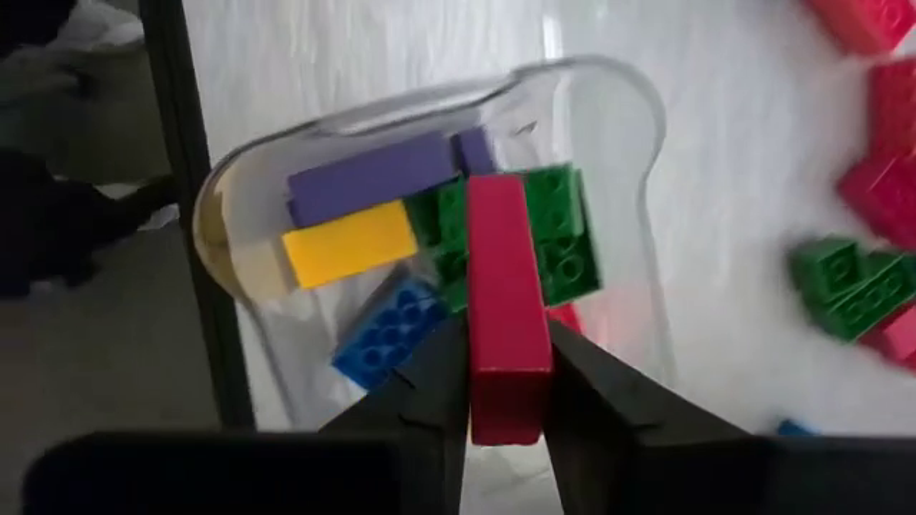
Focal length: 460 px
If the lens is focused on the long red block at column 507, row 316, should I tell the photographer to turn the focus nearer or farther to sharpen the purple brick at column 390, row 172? Farther
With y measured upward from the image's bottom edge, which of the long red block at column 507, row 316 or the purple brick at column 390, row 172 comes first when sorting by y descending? The purple brick
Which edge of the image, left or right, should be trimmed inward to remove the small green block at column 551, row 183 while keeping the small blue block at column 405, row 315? Right
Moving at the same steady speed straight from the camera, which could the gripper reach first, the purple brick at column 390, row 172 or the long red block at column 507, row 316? The long red block
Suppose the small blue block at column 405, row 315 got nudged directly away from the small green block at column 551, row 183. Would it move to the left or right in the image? Left
